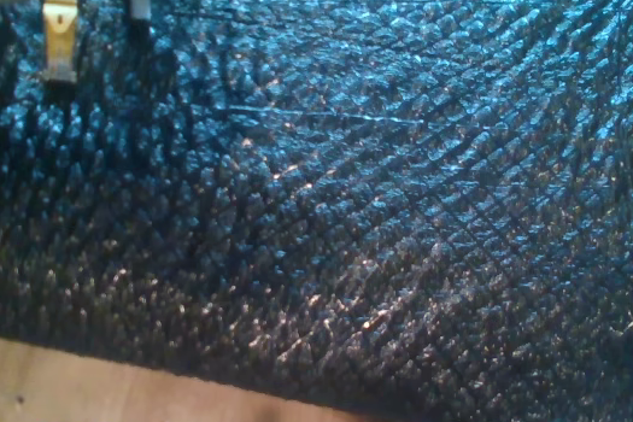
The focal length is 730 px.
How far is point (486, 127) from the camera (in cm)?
28.3
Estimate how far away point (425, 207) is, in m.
0.264
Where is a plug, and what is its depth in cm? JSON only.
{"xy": [59, 22], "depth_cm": 27.3}
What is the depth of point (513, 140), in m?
0.281
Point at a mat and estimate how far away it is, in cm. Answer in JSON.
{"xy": [440, 197], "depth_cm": 26.7}
